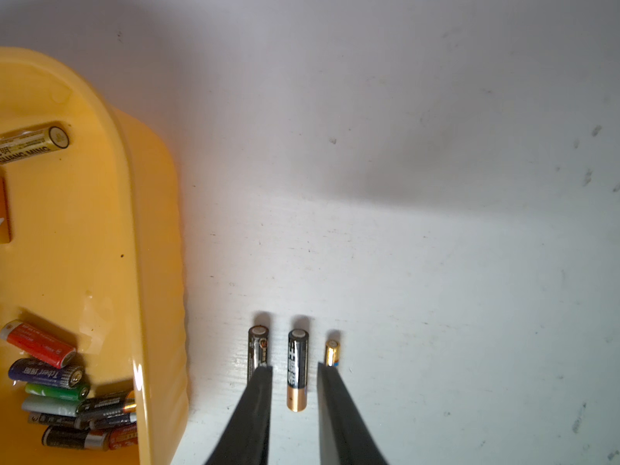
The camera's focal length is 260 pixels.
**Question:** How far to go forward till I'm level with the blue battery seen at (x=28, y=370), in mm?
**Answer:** Moving straight along its axis, the tool tip reaches the level of the blue battery seen at (x=28, y=370) after 58 millimetres.

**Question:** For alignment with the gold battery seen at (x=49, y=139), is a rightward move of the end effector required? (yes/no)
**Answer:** No

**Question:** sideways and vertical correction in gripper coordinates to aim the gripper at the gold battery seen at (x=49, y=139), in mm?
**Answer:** The alignment correction needed for the gold battery seen at (x=49, y=139) in the gripper's frame is 150 millimetres left and 63 millimetres up.

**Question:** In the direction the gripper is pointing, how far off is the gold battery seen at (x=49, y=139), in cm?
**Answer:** Along the gripper's pointing direction, the gold battery seen at (x=49, y=139) lies ahead of the fingertips by 10.3 centimetres.

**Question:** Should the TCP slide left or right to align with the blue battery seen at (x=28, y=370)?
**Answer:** To grasp the blue battery seen at (x=28, y=370), the jaws have to slide left.

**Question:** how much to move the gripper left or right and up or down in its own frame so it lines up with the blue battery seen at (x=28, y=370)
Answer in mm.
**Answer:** Aligning the claw with the blue battery seen at (x=28, y=370) in gripper coordinates takes 184 millimetres left and 75 millimetres down.

